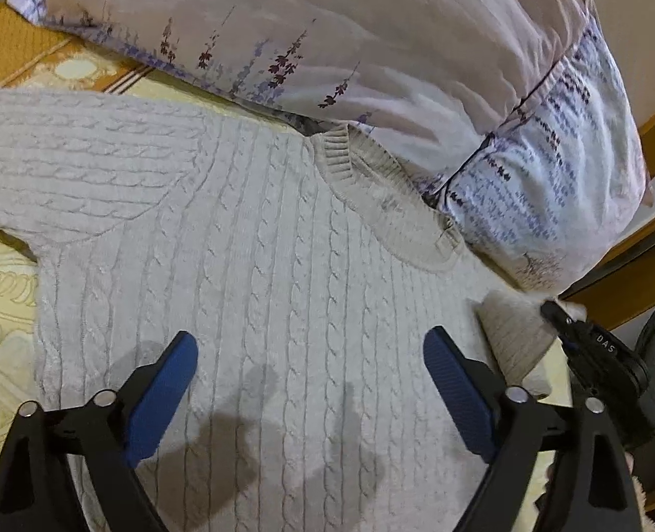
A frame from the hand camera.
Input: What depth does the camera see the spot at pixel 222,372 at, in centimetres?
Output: 13.8 centimetres
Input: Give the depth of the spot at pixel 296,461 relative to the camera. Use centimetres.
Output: 13.9 centimetres
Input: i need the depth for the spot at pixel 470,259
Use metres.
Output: 0.353 metres
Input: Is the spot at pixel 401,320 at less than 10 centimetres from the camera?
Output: no
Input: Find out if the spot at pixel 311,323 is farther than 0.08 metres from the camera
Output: yes
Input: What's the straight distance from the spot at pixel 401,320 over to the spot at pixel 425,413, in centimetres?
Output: 7.6 centimetres
